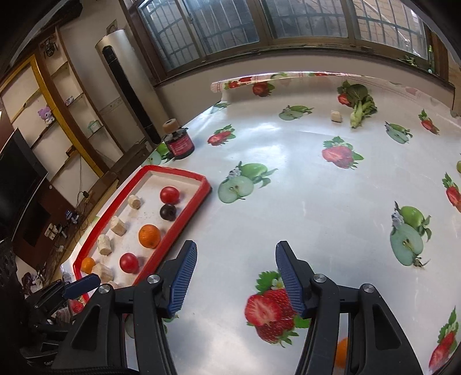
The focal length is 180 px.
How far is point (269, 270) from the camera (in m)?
0.185
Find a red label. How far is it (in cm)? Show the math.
Position in the image: (183, 145)
Edges: (171, 151), (191, 140)
Span in the image = sqrt((191 - 171)^2 + (151 - 140)^2) = 23 px
Actual span ≈ 5.2 cm
Distance = focal length * actual span / span in the image = 180 * 5.2 / 23 = 40.7 cm
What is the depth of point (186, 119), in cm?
192.7
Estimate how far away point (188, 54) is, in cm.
139.7
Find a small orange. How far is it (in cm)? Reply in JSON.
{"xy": [149, 233], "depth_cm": 23.5}
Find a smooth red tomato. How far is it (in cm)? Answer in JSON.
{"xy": [168, 194], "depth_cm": 28.2}
